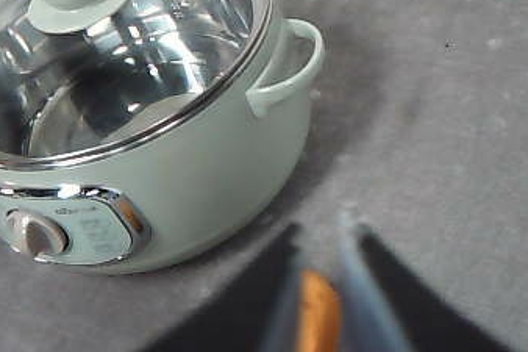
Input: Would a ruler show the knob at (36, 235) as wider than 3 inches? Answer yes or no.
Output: no
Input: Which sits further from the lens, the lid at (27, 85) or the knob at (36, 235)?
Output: the lid
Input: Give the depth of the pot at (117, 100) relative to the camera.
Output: 57.2 centimeters
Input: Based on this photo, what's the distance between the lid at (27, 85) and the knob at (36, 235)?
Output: 14.3 centimeters
